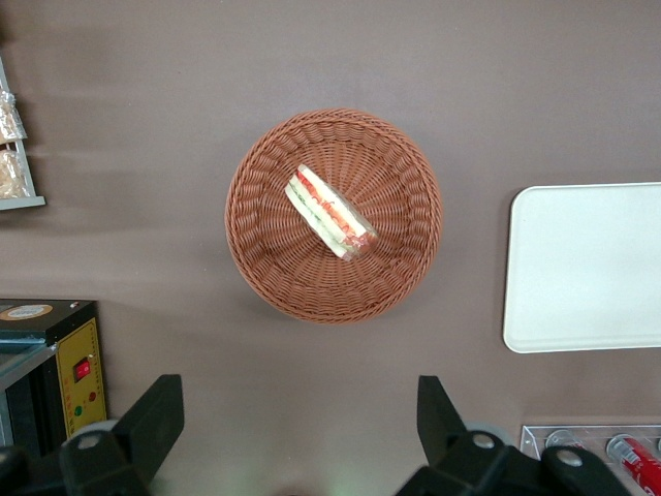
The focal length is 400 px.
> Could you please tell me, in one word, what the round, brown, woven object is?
Basket
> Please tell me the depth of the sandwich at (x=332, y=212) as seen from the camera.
The camera is 493 mm from the sandwich at (x=332, y=212).
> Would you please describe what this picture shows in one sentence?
A robot gripper is above a grey surface with a wrapped sandwich in a round wicker basket, a white tray to the right, a black and yellow machine at the lower left, wrapped items on a rack at the left edge, and cans in a clear holder at the lower right.
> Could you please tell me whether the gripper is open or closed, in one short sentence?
The gripper is open.
